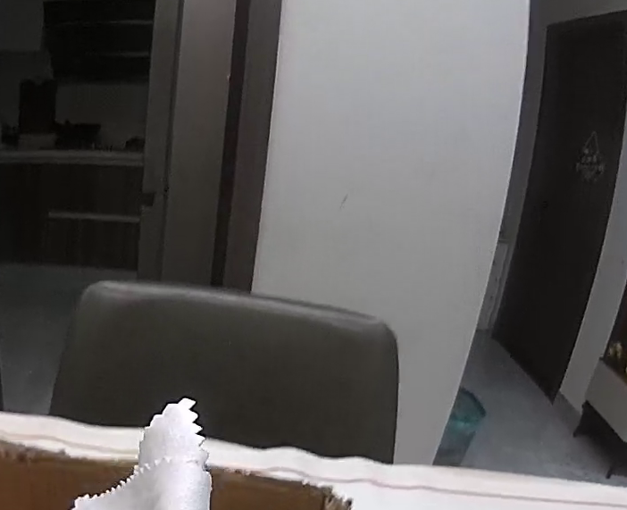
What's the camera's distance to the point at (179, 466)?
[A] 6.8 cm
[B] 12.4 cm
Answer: B
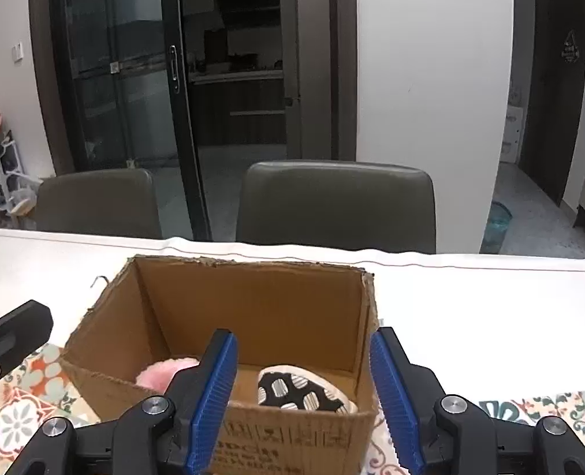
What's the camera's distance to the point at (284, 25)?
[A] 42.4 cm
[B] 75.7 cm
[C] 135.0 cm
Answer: C
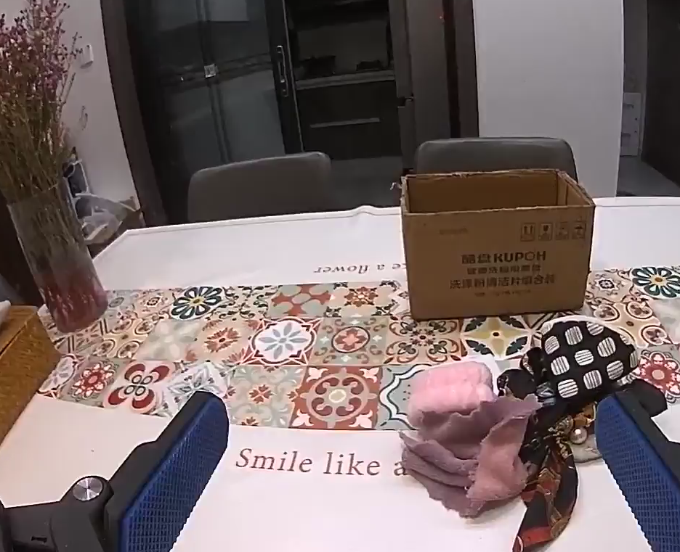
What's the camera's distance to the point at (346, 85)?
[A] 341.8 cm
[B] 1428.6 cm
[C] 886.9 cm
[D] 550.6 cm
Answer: A
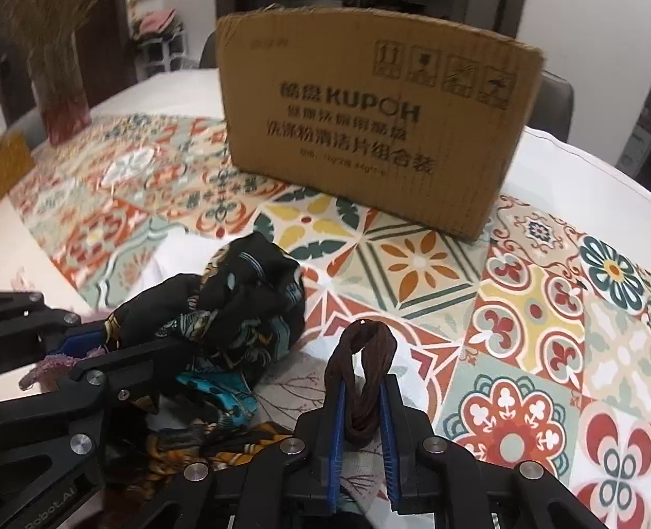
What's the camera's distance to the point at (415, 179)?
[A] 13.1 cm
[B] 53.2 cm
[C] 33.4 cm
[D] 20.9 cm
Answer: D
